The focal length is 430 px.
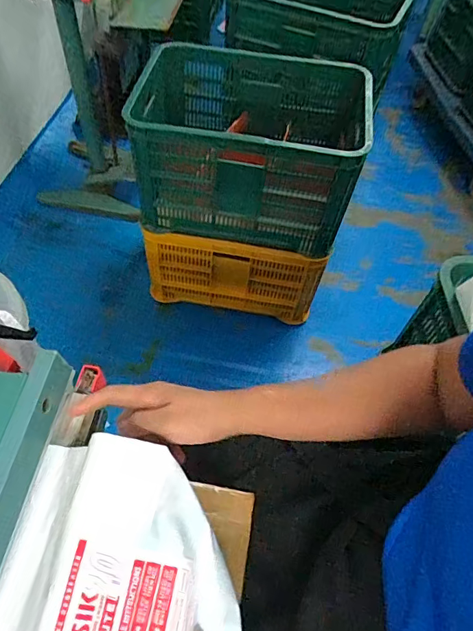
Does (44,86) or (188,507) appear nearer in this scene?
(188,507)

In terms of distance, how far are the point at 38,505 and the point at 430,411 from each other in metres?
0.37

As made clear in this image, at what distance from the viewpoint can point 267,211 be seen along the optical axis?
1031 mm

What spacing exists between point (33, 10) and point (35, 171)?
1.726ft

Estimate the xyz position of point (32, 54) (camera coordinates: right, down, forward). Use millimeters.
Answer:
(-583, -741, 1252)

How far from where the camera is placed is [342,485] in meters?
0.44

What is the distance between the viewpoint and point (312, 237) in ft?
3.50

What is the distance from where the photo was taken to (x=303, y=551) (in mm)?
413

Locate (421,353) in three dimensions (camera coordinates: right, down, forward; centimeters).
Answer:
(17.3, 3.7, 41.3)

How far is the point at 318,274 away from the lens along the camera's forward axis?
1.15m

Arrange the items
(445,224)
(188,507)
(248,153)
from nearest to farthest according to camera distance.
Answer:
(188,507) → (248,153) → (445,224)

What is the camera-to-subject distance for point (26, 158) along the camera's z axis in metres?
1.51

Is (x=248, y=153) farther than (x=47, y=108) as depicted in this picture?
No

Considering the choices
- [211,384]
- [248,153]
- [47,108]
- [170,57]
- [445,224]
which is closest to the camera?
[248,153]

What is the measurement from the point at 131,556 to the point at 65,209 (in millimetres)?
1470

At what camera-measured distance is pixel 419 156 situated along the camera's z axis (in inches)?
70.45

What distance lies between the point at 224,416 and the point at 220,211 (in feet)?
2.46

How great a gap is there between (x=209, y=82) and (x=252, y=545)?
1062mm

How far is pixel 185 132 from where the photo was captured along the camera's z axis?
2.963 ft

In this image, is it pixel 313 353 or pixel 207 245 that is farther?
pixel 313 353

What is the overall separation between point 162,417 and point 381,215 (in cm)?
153.8

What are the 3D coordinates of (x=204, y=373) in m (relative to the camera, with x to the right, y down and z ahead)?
(-0.093, 0.171, 1.246)

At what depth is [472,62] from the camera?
6.588 feet
